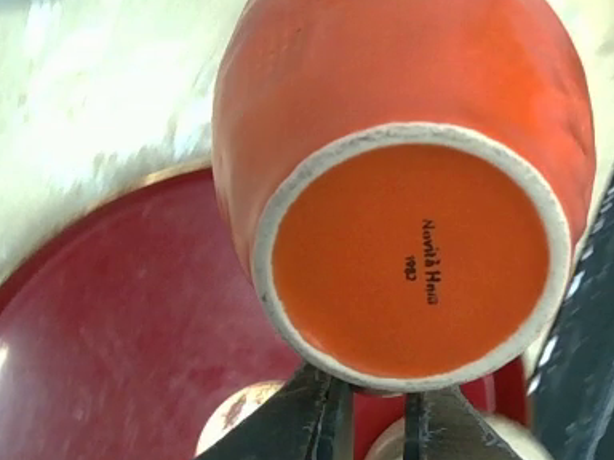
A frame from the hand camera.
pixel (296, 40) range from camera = 3.1 inches
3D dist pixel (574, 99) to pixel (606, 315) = 15.3 inches
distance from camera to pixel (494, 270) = 2.9 inches
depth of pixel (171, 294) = 13.4 inches
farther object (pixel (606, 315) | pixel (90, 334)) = pixel (606, 315)
